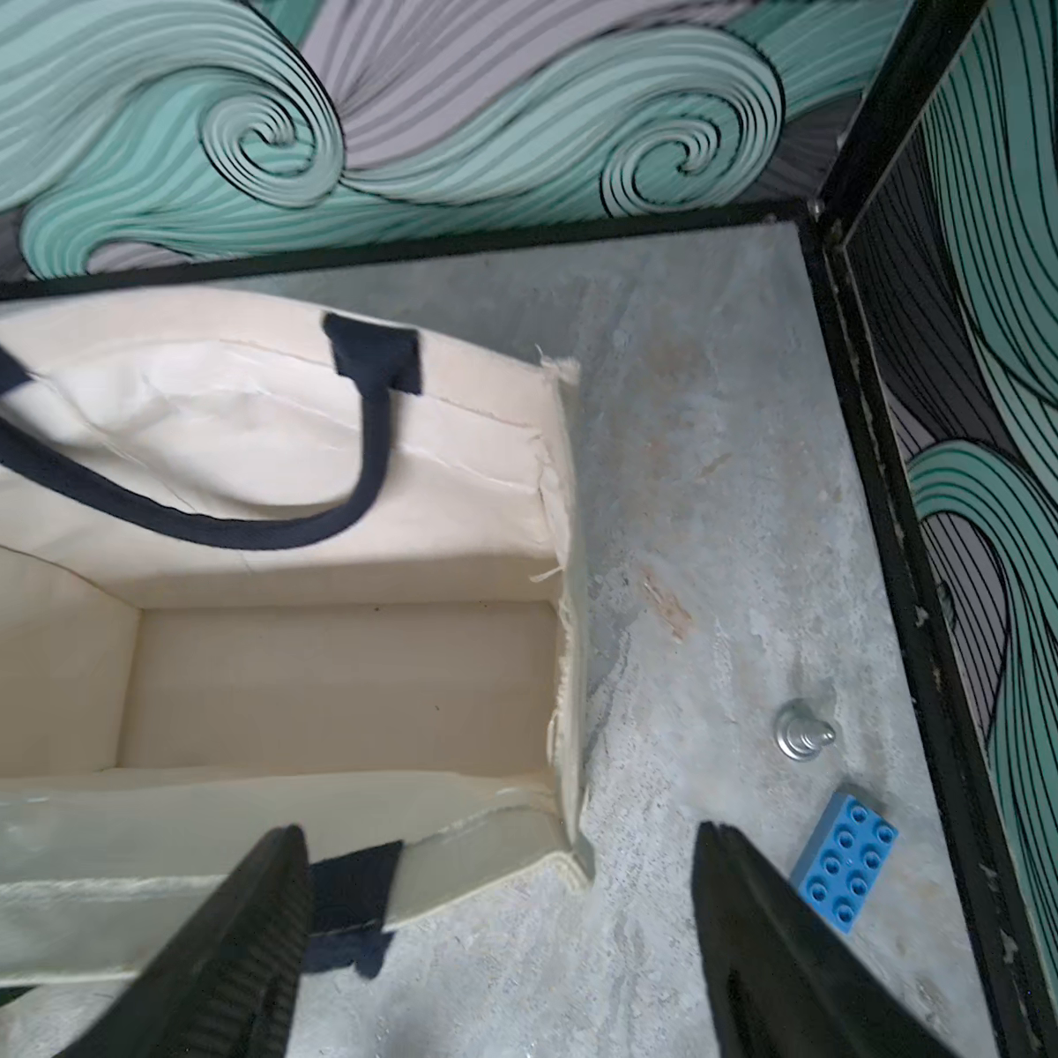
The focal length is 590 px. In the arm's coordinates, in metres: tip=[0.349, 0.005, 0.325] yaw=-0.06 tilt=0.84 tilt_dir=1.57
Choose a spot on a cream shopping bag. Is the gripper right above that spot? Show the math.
Cream shopping bag: pixel (35, 622)
Going straight down, the gripper lands at: (508, 828)
Error right in the picture ≈ -0.281 m
Error up in the picture ≈ 0.085 m
Picture right, in the arm's axes = (cos(yaw), sin(yaw)) = (cos(-0.06), sin(-0.06)) = (0.998, -0.060)
Picture up, in the arm's axes = (-sin(yaw), cos(yaw)) = (0.060, 0.998)
Move = error right × picture right + error up × picture up = -0.281 × (0.998, -0.060) + 0.085 × (0.060, 0.998) = (-0.275, 0.102) m
New position = tip + move = (0.349, 0.005) + (-0.275, 0.102) = (0.074, 0.107) m
Distance to move = √((-0.275)² + 0.102²) = 0.293 m
Lined up (within 0.02 m)? 0.293 ≥ 0.02, so no
